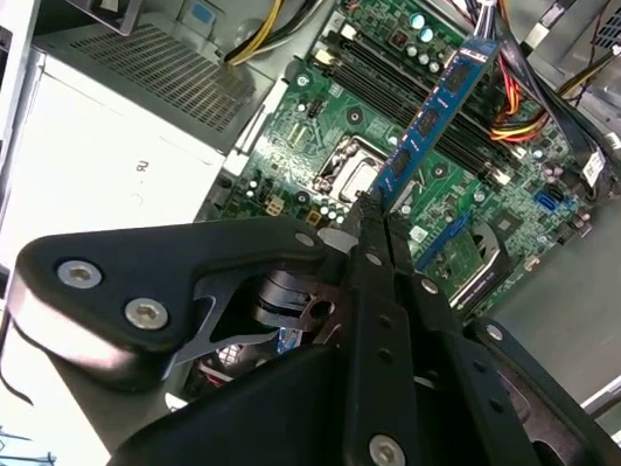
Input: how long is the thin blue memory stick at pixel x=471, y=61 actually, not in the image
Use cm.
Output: The longest visible dimension of the thin blue memory stick at pixel x=471, y=61 is 6.3 centimetres.
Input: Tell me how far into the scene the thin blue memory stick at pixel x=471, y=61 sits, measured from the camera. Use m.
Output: The thin blue memory stick at pixel x=471, y=61 lies at roughly 0.160 metres from the camera.
